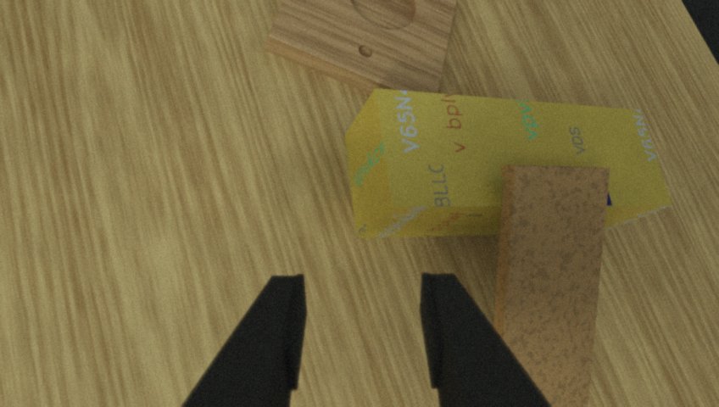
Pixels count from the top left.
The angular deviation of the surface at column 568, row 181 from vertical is 63°.
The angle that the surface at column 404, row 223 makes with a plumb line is 0°.
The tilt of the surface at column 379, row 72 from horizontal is 0°.
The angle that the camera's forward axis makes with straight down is 28°.
